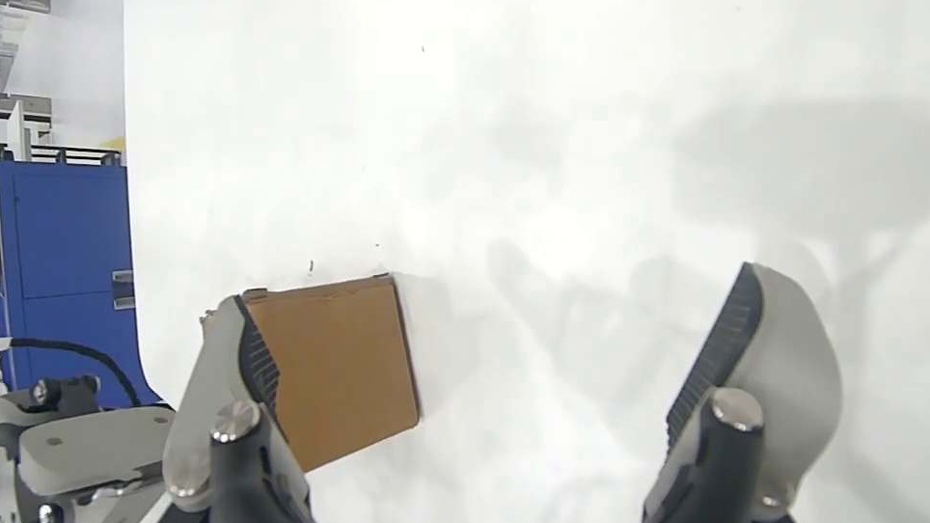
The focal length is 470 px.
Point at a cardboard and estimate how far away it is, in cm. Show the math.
Location: (335, 342)
Opposite edges: (317, 287), (349, 454)
Size in the image = sqrt((349 - 317)^2 + (454 - 287)^2) = 170 px
True size: about 8.4 cm
Depth = focal length * true size / size in the image = 470 * 8.4 / 170 = 23.2 cm
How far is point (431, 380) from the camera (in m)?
0.250
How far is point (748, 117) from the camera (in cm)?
14.9
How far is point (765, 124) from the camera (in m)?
0.146
